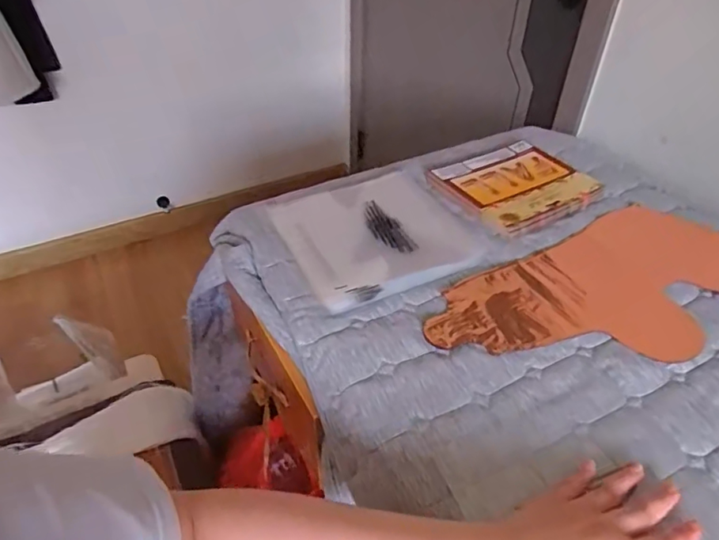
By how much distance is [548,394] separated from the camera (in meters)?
0.480

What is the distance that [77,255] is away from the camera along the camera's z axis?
157.4cm

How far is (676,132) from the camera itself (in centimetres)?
99.1

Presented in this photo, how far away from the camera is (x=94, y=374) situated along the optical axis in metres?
1.160

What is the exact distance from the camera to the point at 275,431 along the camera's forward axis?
69.7 cm

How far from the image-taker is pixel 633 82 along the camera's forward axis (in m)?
0.985

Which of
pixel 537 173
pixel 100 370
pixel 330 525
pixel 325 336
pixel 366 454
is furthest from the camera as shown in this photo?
pixel 100 370

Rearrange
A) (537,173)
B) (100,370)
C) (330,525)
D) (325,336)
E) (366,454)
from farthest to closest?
1. (100,370)
2. (537,173)
3. (325,336)
4. (366,454)
5. (330,525)

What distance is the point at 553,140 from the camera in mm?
843

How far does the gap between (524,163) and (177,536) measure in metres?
0.660

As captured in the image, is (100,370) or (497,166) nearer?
(497,166)

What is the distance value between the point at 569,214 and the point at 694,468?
362mm

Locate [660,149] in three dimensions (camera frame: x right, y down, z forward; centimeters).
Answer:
(59.6, -23.9, 101.0)

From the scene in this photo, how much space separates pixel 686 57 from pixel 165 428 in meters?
1.109

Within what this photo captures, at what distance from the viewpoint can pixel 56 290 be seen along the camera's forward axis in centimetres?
153.2

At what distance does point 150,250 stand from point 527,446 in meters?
1.374

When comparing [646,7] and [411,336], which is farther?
[646,7]

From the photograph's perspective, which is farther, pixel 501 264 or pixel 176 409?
pixel 176 409

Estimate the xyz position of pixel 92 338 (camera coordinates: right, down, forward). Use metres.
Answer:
(-0.561, 0.144, 1.076)

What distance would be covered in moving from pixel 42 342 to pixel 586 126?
127.7cm

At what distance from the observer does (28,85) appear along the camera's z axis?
1153mm

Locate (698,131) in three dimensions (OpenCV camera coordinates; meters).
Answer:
(0.646, -0.264, 0.972)

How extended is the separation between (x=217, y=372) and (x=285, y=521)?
44.4 centimetres
